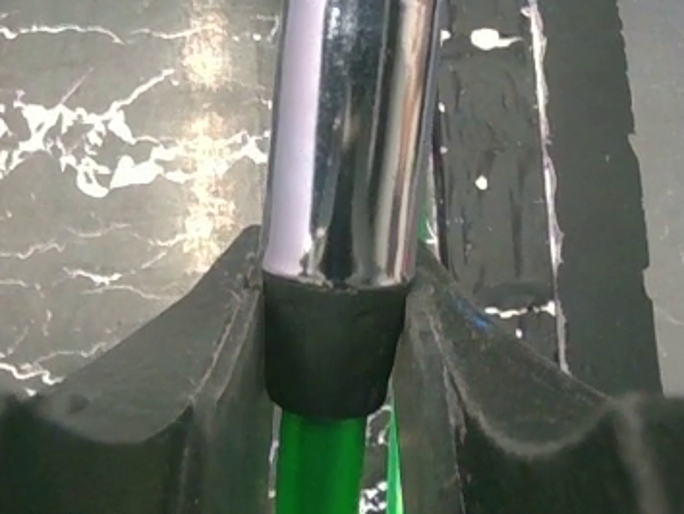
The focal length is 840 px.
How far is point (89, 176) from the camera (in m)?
0.508
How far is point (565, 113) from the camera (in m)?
0.509
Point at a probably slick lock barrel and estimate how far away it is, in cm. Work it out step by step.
Location: (358, 20)
Opposite edges: (268, 191), (418, 205)
Apparent size = sqrt((418 - 268)**2 + (205 - 191)**2) = 151 px
Real size ~ 2.0 cm
Depth = focal length * real size / apparent size = 840 * 2.0 / 151 = 11.1 cm
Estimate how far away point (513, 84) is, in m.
0.515
